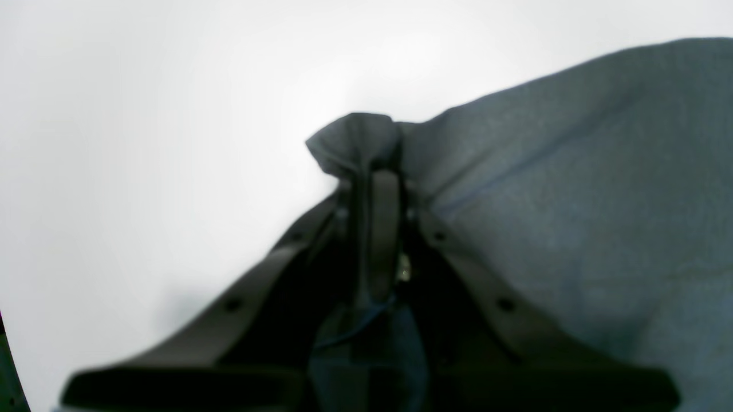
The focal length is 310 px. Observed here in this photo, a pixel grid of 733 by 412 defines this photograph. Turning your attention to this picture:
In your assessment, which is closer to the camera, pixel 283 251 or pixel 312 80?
pixel 283 251

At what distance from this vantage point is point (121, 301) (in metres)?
0.178

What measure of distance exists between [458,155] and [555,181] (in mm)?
40

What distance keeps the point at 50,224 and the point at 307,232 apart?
19.7cm

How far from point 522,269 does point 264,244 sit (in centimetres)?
11.9

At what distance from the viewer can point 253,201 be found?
6.09 inches

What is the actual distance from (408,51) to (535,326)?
0.118 m

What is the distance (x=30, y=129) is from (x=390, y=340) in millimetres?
238

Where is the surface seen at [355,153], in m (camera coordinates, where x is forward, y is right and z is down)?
(0.122, -0.007, -0.022)

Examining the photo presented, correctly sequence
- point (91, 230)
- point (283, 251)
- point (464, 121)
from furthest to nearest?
point (91, 230) → point (464, 121) → point (283, 251)

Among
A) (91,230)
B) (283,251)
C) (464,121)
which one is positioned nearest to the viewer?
(283,251)

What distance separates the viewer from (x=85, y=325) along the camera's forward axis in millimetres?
185

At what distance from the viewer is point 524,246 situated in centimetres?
12.8

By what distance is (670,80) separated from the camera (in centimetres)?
11.5

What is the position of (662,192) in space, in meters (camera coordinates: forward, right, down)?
(0.121, 0.114, -0.007)

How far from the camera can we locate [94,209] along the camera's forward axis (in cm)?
17.5

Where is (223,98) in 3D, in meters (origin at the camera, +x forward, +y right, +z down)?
(0.153, -0.074, -0.055)

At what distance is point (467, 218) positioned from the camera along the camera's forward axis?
5.05 inches

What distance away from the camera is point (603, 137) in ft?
0.399

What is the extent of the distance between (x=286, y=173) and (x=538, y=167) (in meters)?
0.111

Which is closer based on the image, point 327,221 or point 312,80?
point 327,221

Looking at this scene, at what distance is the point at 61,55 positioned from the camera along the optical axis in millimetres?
170

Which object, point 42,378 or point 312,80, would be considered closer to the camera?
point 312,80
